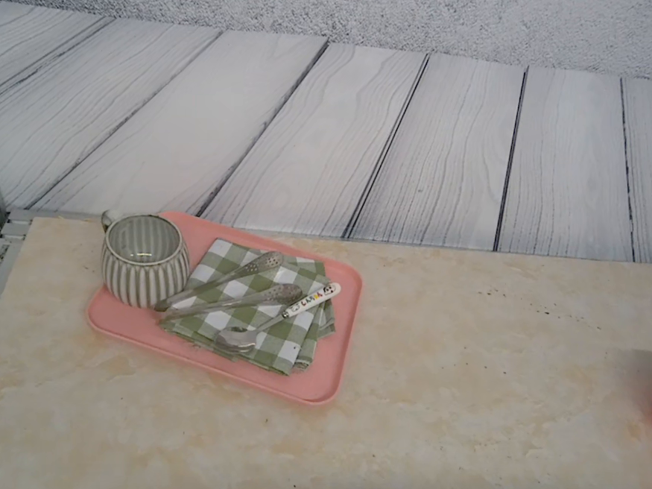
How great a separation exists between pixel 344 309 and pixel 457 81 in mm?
285

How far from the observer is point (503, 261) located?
0.758 meters

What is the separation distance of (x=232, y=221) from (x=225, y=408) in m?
0.276

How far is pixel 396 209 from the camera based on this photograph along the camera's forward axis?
0.719m

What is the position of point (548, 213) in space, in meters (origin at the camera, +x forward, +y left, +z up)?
(0.757, -0.305, 0.037)

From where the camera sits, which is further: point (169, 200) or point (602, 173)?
point (602, 173)

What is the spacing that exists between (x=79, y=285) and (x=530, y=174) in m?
0.599

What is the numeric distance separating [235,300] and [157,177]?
197 millimetres

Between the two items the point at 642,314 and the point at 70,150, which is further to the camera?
the point at 642,314

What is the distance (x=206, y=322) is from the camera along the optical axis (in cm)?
54.8

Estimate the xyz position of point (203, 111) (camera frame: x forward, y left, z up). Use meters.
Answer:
(0.601, 0.151, 0.148)

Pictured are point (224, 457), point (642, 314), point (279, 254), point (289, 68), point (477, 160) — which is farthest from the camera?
point (642, 314)

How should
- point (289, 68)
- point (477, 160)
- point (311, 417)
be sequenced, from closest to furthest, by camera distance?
point (311, 417) < point (289, 68) < point (477, 160)

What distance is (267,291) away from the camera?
1.946ft

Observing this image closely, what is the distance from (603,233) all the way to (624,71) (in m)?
0.230

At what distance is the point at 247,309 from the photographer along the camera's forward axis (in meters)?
0.573

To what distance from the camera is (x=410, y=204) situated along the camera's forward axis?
0.717 metres

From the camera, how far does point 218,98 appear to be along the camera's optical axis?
0.595 metres

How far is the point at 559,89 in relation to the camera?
66.0 cm

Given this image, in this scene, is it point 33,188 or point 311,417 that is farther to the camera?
point 33,188

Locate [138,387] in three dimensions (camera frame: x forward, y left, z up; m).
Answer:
(0.494, 0.198, -0.142)

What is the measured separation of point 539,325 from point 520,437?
0.170 meters

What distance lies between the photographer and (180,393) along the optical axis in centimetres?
50.0
